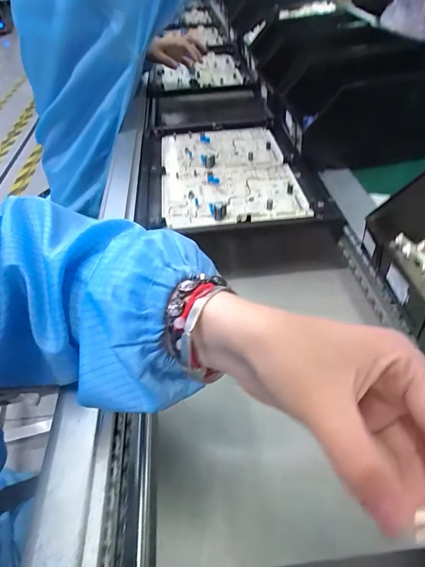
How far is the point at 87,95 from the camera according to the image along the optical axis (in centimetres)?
67.5

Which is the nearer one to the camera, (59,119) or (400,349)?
(400,349)

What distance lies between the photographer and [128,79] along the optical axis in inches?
23.86

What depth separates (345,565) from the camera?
21.2 centimetres

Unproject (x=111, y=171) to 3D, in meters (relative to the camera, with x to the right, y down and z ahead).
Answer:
(-0.200, -0.220, 0.710)

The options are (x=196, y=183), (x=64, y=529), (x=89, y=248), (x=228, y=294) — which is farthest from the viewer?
(x=196, y=183)

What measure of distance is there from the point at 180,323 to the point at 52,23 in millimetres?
601

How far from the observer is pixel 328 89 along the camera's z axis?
0.601 meters

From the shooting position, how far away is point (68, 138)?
75.2 cm

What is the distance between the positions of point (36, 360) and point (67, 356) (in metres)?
0.027

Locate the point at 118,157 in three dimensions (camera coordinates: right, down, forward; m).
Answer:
(-0.178, -0.240, 0.684)

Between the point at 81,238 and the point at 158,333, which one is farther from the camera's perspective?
the point at 81,238

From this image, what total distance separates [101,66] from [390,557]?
729 millimetres

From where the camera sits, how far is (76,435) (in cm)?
27.0

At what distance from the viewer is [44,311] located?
0.845 feet

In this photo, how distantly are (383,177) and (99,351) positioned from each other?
0.513 m

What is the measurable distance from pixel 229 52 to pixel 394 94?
2.339ft

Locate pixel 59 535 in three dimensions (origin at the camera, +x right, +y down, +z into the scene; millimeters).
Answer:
(-95, 156, 223)

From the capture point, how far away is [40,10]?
1.843ft

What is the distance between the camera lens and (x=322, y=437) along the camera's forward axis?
0.448ft

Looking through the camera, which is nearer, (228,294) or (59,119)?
(228,294)

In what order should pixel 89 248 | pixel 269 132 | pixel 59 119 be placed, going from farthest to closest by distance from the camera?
1. pixel 59 119
2. pixel 269 132
3. pixel 89 248

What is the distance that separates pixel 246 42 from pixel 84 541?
101.2 cm
